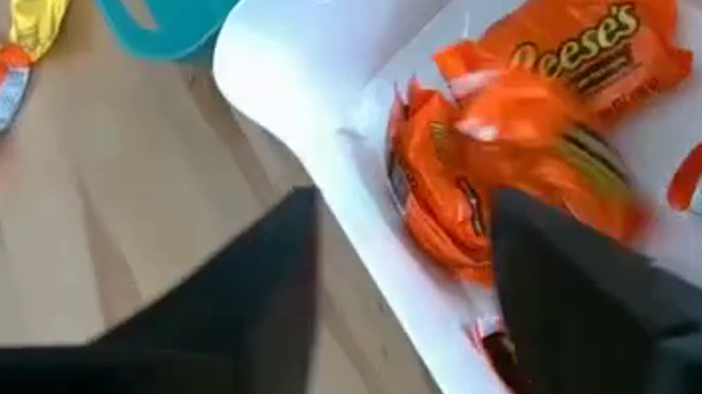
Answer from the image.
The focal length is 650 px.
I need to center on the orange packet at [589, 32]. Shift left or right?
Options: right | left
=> right
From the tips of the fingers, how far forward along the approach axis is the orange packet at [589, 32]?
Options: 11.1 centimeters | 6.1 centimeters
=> 11.1 centimeters
